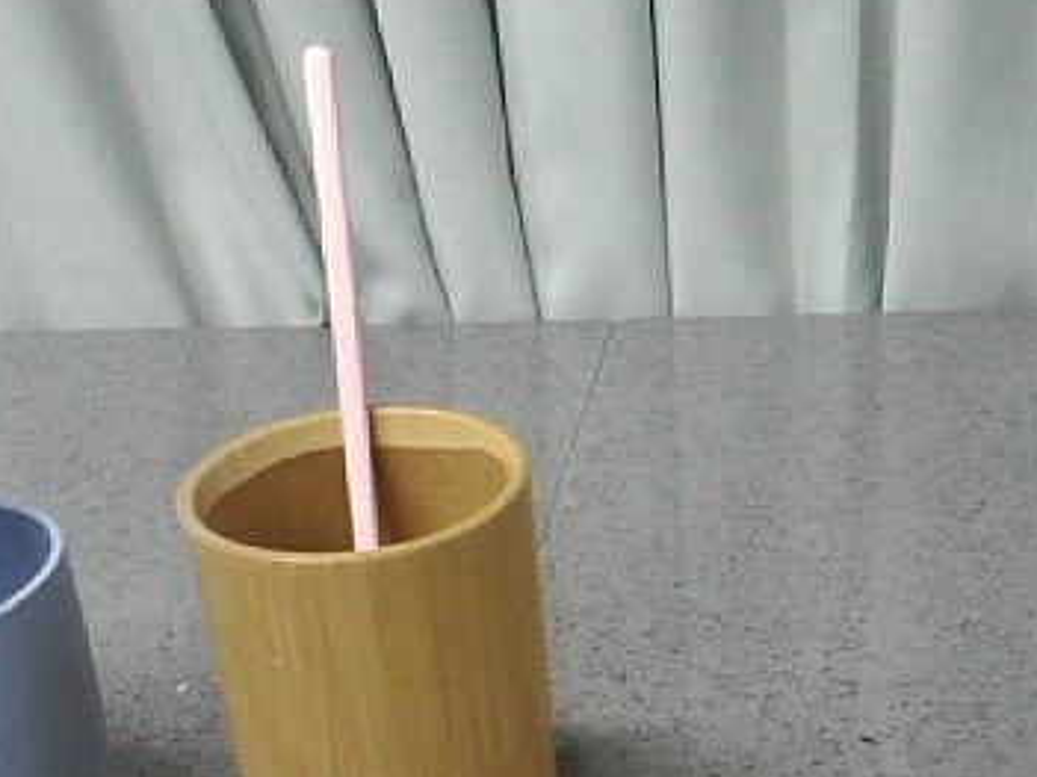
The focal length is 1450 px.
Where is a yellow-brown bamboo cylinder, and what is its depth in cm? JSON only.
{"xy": [379, 669], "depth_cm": 31.8}
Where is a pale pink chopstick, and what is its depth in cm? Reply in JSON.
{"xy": [338, 291], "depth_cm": 33.1}
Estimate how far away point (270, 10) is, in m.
0.707
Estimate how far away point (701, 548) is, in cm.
55.9
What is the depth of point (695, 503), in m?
0.590
